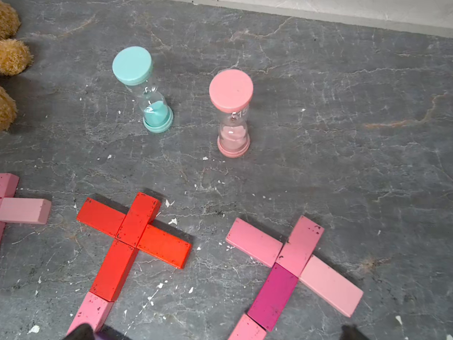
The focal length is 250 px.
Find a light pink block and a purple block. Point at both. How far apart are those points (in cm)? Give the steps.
Light pink block: pixel (246, 237), depth ≈ 28.4 cm
Purple block: pixel (278, 288), depth ≈ 26.4 cm
Offset across the image ≈ 5.7 cm
Depth offset = 28.4 - 26.4 = 2.0 cm
Total distance = √(offset across the image² + depth offset²) = √(5.7² + 2.0²) = 6.0 cm
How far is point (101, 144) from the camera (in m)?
0.357
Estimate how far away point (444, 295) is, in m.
0.259
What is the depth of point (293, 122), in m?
0.339
